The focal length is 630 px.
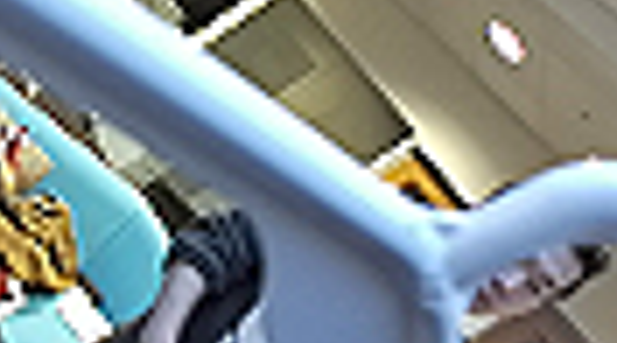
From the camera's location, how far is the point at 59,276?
1618 millimetres

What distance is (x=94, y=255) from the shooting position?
6.606 ft

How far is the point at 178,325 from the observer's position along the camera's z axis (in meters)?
0.917

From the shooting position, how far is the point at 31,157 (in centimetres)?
156.8

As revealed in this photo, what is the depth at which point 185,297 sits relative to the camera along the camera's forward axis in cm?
92.3
